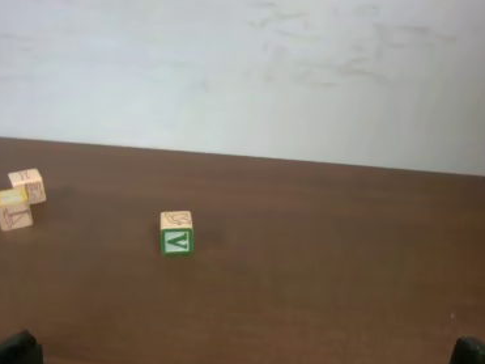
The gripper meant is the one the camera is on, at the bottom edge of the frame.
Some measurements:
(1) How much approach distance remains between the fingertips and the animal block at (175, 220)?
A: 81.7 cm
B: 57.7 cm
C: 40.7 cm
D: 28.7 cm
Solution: D
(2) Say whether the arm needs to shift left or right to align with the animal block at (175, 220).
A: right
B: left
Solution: B
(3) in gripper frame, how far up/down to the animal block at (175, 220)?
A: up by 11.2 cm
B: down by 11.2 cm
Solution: B
